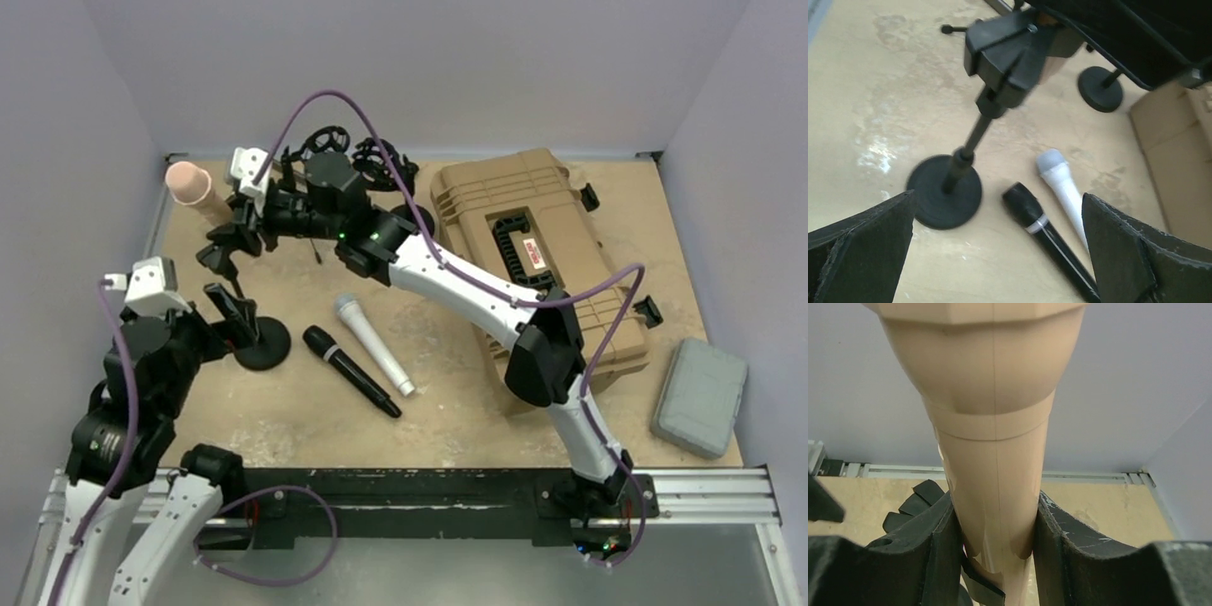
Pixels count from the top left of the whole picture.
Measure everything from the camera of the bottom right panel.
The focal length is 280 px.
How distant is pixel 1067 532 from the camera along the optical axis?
0.081 m

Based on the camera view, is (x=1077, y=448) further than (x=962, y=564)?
Yes

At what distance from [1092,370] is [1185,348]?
0.501 feet

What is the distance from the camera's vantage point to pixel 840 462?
53.2 centimetres

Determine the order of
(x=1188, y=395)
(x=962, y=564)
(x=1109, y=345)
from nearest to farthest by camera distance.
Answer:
(x=962, y=564)
(x=1109, y=345)
(x=1188, y=395)

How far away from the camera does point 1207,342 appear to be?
457 mm

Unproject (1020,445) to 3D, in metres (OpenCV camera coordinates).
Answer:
(0.003, -0.002, 0.068)

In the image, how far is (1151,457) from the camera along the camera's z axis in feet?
2.236

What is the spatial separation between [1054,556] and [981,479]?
3.0 centimetres

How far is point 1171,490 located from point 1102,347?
1.238 feet

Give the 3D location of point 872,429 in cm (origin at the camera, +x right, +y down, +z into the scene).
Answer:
(-26.1, -4.7, 51.1)

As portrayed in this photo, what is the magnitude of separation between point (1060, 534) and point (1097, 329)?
1.373 feet

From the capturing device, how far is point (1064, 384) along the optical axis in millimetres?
491

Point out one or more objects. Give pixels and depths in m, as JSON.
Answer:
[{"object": "tan microphone", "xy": [993, 429], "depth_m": 0.061}]

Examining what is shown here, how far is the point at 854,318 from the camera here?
0.365 meters

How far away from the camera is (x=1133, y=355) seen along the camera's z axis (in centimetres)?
46.2

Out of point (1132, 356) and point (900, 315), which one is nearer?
point (900, 315)

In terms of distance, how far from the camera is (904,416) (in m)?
0.499
